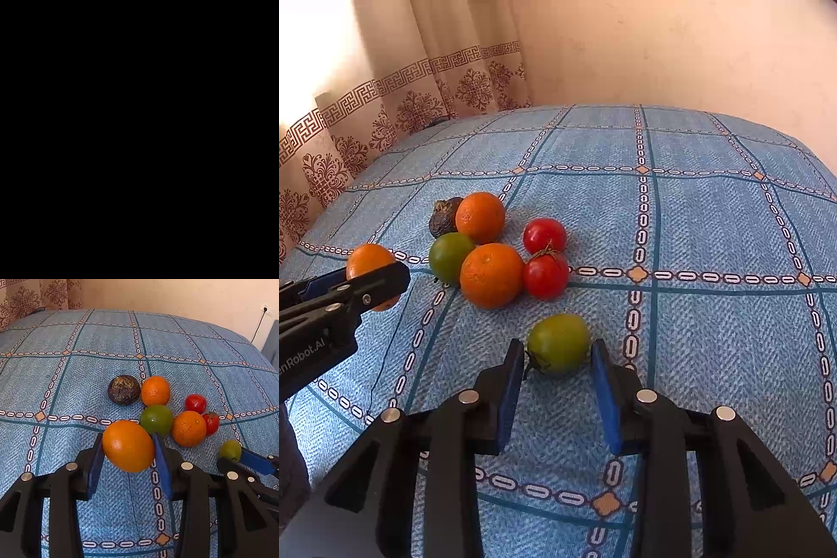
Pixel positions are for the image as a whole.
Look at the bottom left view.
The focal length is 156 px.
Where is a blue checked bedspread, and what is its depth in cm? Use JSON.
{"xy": [54, 381], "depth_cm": 19.7}
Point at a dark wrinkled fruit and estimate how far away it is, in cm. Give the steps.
Pixel: (123, 389)
Edges: (107, 390), (140, 390)
Apparent size = 140 - 107 = 33 px
Actual size: about 3.9 cm
Distance = focal length * actual size / apparent size = 156 * 3.9 / 33 = 18.4 cm
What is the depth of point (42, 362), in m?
0.23
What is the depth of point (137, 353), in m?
0.27
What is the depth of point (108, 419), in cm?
17.4
